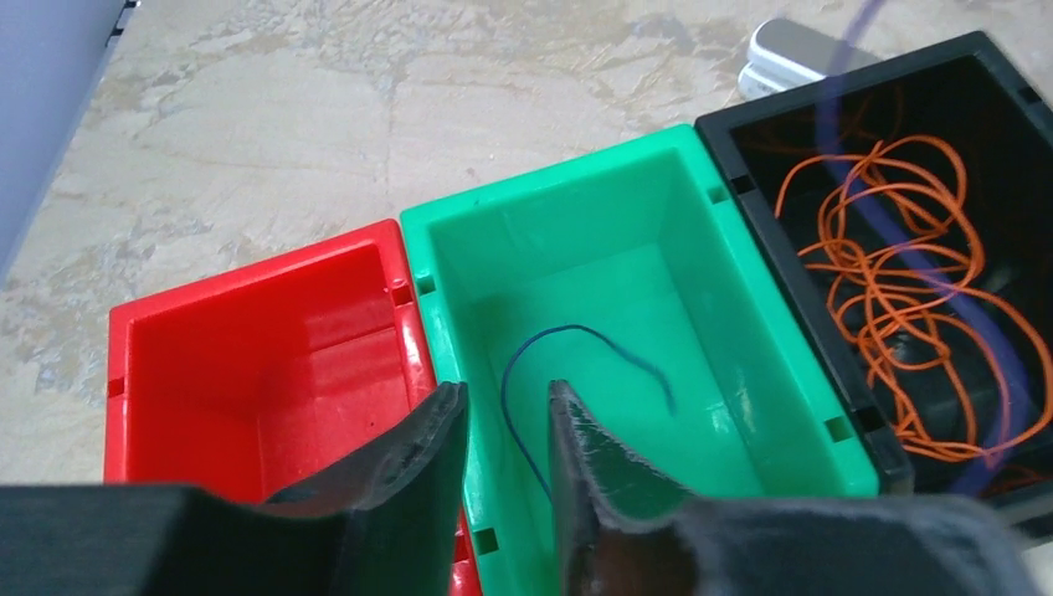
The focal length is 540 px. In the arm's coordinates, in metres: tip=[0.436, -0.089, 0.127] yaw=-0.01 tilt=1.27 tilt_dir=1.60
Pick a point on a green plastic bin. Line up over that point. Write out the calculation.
Green plastic bin: at (601, 242)
Going straight down, the gripper lands at: (542, 454)
Offset right in the image: about 0.031 m
Offset up in the image: about 0.094 m
Image right, in the arm's axes = (cos(yaw), sin(yaw)) = (cos(-0.01), sin(-0.01)) = (1.000, -0.010)
Image up, in the arm's axes = (-sin(yaw), cos(yaw)) = (0.010, 1.000)
Move = offset right * image right + offset up * image up = 0.031 * (1.000, -0.010) + 0.094 * (0.010, 1.000) = (0.032, 0.094) m
Target = tip + move = (0.436, -0.089) + (0.032, 0.094) = (0.468, 0.005) m
Distance to move = sqrt(0.032^2 + 0.094^2) = 0.099 m
Lined up to begin with (within 0.02 m)? 0.099 >= 0.02, so no
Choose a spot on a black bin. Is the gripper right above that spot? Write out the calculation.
Black bin: at (949, 92)
Going straight down, the gripper lands at: (542, 454)
Offset right in the image: about 0.175 m
Offset up in the image: about 0.130 m
Image right, in the arm's axes = (cos(yaw), sin(yaw)) = (cos(-0.01), sin(-0.01)) = (1.000, -0.010)
Image up, in the arm's axes = (-sin(yaw), cos(yaw)) = (0.010, 1.000)
Move = offset right * image right + offset up * image up = 0.175 * (1.000, -0.010) + 0.130 * (0.010, 1.000) = (0.176, 0.128) m
Target = tip + move = (0.436, -0.089) + (0.176, 0.128) = (0.612, 0.039) m
Distance to move = sqrt(0.176^2 + 0.128^2) = 0.218 m
Lined up (within 0.02 m)? 0.218 >= 0.02, so no
